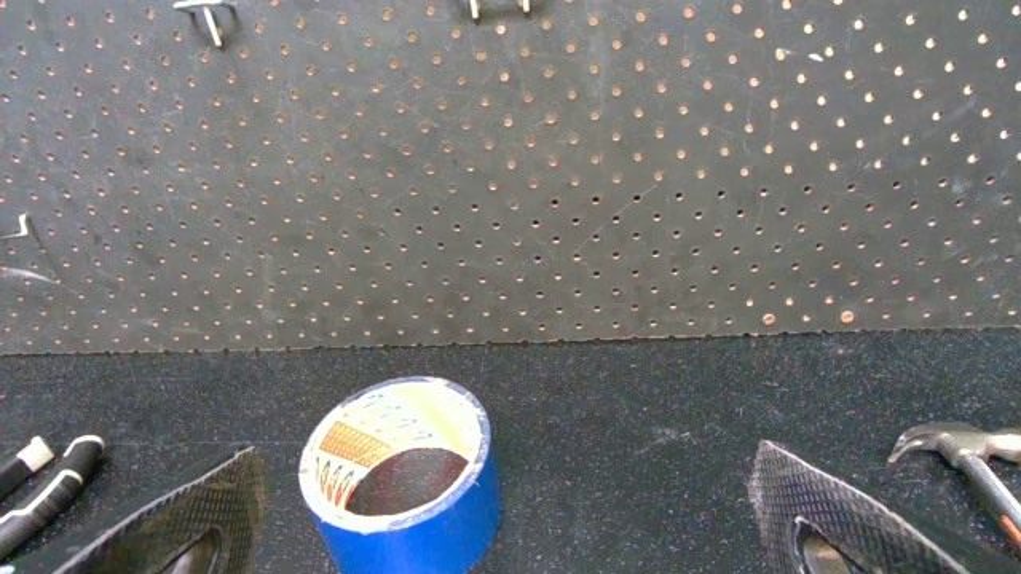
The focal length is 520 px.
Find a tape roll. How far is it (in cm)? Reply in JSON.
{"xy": [399, 461], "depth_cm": 29.3}
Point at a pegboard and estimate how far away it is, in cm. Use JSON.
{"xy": [406, 174], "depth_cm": 33.5}
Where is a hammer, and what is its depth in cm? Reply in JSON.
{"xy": [965, 445], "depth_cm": 25.9}
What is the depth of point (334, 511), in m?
0.209
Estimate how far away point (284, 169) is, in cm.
34.0
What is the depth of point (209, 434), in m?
0.331
